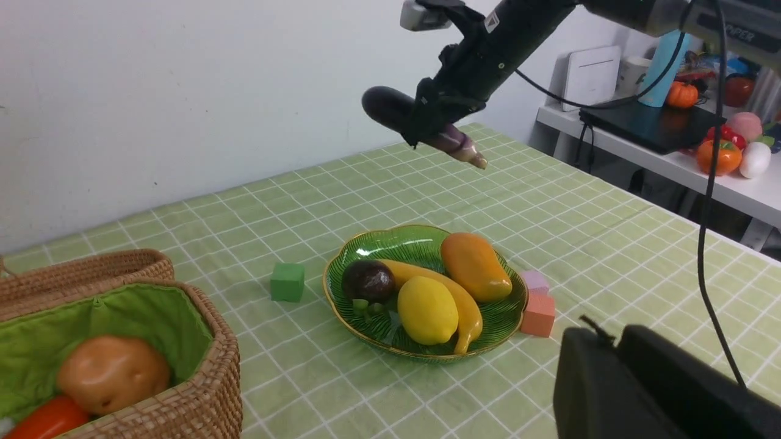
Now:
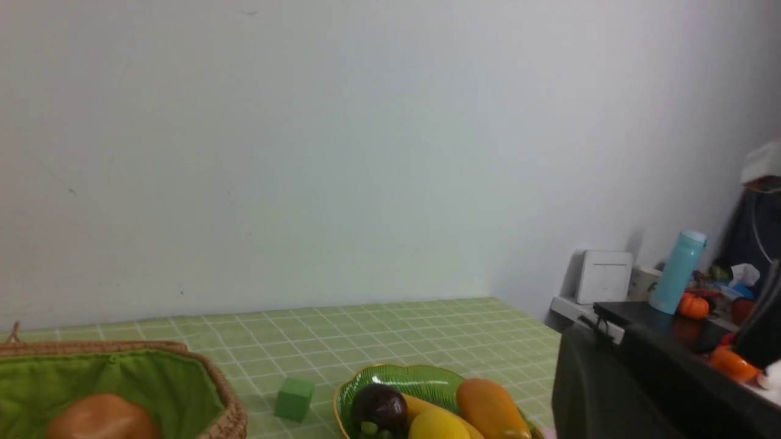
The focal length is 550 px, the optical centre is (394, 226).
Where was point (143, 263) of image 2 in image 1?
[106, 165]
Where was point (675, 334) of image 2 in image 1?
[662, 129]
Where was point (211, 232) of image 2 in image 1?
[167, 119]
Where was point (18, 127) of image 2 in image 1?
out of view
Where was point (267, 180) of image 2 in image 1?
[211, 52]
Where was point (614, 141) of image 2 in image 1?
out of view
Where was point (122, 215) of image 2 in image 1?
[67, 122]
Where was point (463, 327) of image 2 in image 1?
[446, 165]
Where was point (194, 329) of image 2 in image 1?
[178, 220]
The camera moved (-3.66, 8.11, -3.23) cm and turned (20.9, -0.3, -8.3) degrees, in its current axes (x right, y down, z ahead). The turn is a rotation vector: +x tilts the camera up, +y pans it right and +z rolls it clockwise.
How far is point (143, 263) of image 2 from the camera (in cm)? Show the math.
Same point in image 1: (106, 165)
Lens distortion: small
With the camera's turn undone = (106, 165) rotated by (-20.9, 0.3, 8.3) degrees = (103, 326)
Disparity in y = 326 - 263 = 63 px
Pixels from centre = 326 - 226 = 100 px
Depth = (focal length * move down - pixels from centre * move ahead) / disparity = (550 * 8.11 - 100 * (-3.23)) / 63 = (4460.5 - (-323)) / 63 = 4783.5 / 63 = 75.9 cm
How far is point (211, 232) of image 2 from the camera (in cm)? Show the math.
Same point in image 1: (167, 119)
Lens distortion: small
With the camera's turn undone = (167, 119) rotated by (-20.9, 0.3, 8.3) degrees = (177, 290)
Disparity in y = 290 - 232 = 58 px
Pixels from centre = 290 - 226 = 64 px
Depth = (focal length * move down - pixels from centre * move ahead) / disparity = (550 * 8.11 - 64 * (-3.23)) / 58 = (4460.5 - (-206.72)) / 58 = 4667.22 / 58 = 80.5 cm
